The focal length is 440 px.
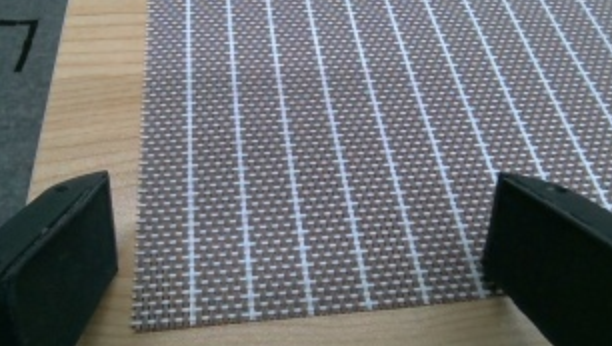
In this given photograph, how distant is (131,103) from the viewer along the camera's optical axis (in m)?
0.116

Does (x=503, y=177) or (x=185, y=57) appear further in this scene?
(x=185, y=57)

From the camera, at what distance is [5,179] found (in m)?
0.783

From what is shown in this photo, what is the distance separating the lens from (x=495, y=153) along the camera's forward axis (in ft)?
0.389

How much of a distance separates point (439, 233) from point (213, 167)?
2.25 inches

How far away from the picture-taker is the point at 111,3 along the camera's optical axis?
0.133 metres

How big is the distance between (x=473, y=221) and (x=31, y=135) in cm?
94.7

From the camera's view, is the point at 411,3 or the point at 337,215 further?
the point at 411,3

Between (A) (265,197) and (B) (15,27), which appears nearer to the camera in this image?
(A) (265,197)

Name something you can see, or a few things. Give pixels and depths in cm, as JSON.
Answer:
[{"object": "woven placemat", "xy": [339, 131], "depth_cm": 11.7}]

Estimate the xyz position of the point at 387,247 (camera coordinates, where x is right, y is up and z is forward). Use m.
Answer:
(0.018, -0.017, 0.104)

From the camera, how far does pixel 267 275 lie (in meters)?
0.098

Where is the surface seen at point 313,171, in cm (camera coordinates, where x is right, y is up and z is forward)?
(0.1, 0.1, 11.1)

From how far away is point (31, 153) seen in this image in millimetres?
814

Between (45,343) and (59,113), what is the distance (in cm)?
7.3

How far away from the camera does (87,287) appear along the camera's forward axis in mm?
73

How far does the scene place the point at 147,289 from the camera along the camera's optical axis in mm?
93
